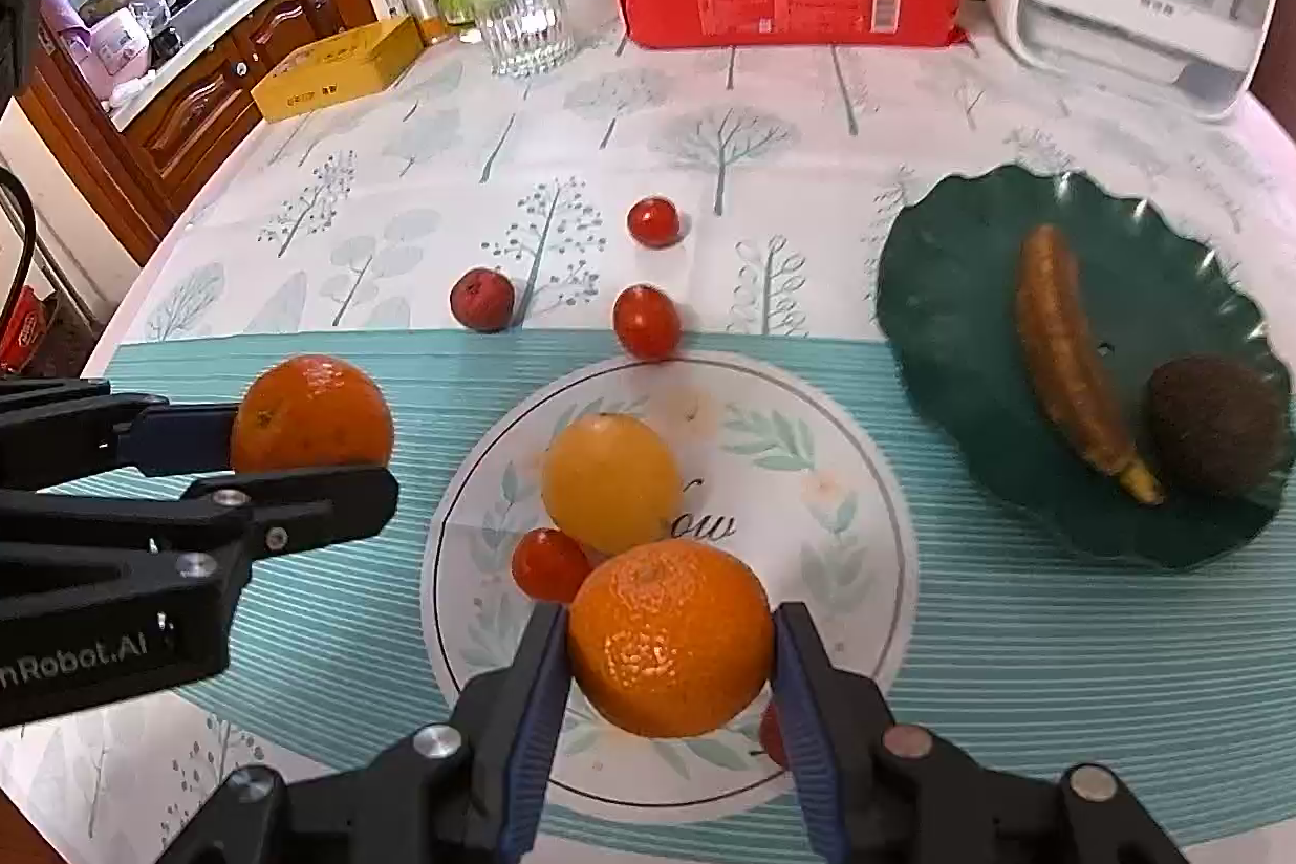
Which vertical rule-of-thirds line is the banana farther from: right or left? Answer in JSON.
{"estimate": "left"}
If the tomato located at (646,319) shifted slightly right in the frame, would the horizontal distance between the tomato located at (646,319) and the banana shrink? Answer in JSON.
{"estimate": "yes"}
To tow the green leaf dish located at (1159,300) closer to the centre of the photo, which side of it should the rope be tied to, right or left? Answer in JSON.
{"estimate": "left"}
